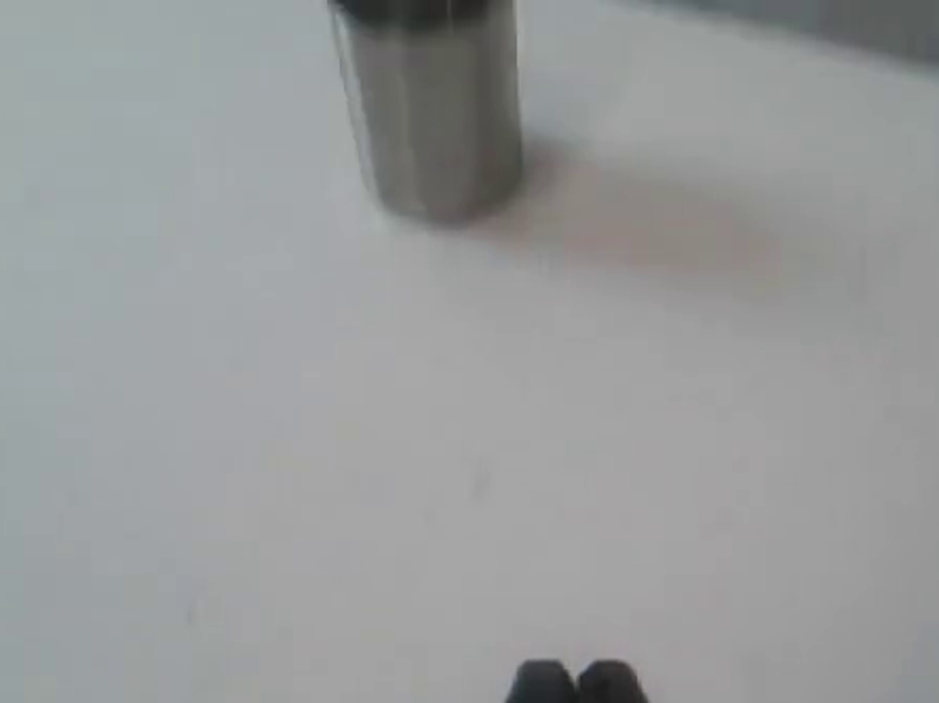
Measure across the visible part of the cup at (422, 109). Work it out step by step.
Physical span ≈ 6.8 cm
Edges: (350, 113), (520, 105)
Span in the image = √((520 - 350)² + (113 - 105)²) = 170 px
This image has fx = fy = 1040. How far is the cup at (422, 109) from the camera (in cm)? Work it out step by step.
Depth = focal length × physical span / span in the image = 1040 × 6.8 / 170 = 41.6 cm
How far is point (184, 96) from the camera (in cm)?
51.2
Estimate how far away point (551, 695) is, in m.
0.105
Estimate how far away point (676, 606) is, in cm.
33.2
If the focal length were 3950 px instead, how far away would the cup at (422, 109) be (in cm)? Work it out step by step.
Depth = focal length × physical span / span in the image = 3950 × 6.8 / 170 = 158.0 cm
